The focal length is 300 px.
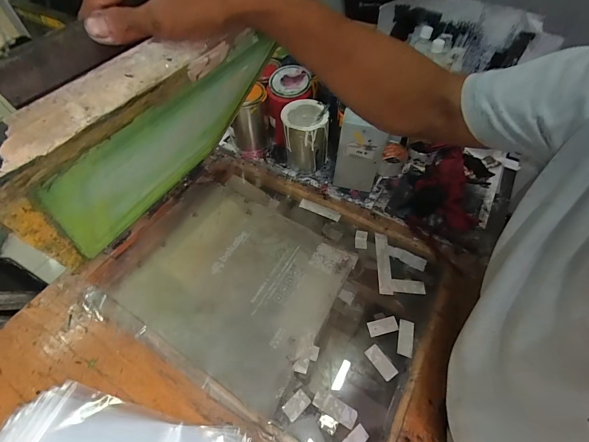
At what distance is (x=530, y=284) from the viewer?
30.5 cm

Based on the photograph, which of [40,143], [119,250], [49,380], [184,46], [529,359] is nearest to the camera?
[40,143]

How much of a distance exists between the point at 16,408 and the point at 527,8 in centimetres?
119.8

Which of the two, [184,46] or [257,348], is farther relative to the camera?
[257,348]

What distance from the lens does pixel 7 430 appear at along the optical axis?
0.448 meters

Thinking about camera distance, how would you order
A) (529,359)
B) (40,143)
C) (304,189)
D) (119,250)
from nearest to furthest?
1. (40,143)
2. (529,359)
3. (119,250)
4. (304,189)

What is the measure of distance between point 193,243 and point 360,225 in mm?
376

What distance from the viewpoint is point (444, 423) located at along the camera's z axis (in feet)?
1.508

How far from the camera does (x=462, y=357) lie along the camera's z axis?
0.388m

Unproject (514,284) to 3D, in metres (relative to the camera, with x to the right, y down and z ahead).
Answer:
(0.240, 0.069, 0.327)

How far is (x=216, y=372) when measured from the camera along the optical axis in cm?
50.6

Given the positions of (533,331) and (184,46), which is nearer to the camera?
(184,46)

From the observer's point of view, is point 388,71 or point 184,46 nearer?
point 184,46

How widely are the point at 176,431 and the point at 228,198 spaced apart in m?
0.456

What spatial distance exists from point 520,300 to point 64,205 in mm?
457

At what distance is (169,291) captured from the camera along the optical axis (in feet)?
1.932

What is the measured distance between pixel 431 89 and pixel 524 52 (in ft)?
1.909

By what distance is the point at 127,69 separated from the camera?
0.731 feet

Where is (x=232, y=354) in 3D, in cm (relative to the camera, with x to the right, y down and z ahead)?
(-10.9, 23.2, 52.1)

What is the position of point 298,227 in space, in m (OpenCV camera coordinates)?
(0.009, 0.014, 0.669)

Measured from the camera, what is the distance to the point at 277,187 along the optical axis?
2.472ft

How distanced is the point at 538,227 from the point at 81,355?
69.2 centimetres

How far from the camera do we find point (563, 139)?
269 millimetres
